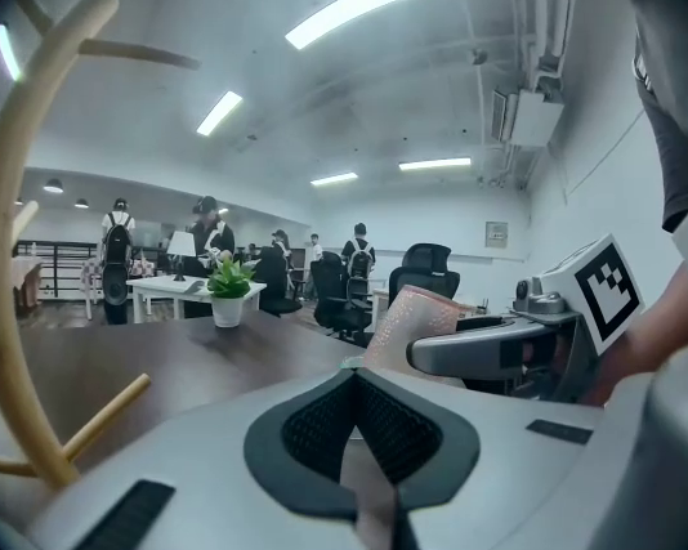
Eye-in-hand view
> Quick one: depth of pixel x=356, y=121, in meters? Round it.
2.89 meters
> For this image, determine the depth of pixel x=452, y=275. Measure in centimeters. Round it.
109 centimeters
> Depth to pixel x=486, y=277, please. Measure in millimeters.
3620 millimeters
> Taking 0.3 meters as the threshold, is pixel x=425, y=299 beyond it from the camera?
no
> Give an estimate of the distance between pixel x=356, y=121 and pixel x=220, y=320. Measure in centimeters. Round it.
372 centimeters
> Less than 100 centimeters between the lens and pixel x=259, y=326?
yes
